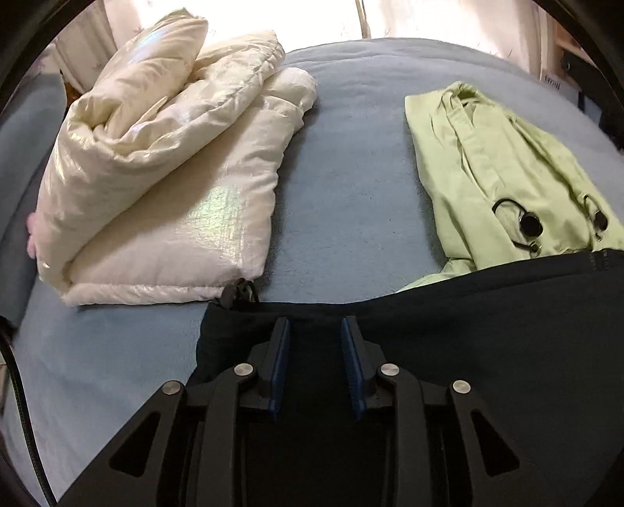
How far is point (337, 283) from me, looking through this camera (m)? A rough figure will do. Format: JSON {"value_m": 0.13}
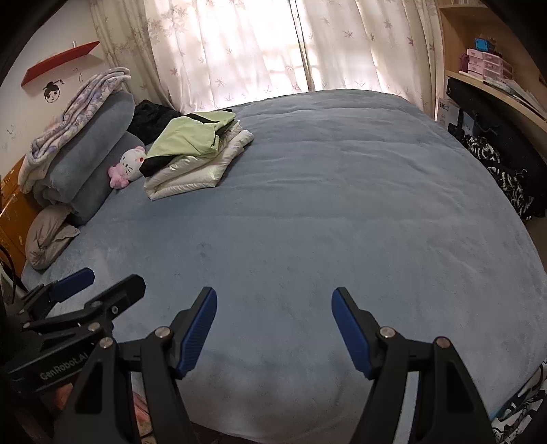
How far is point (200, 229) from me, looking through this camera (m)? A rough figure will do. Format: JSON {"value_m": 0.43}
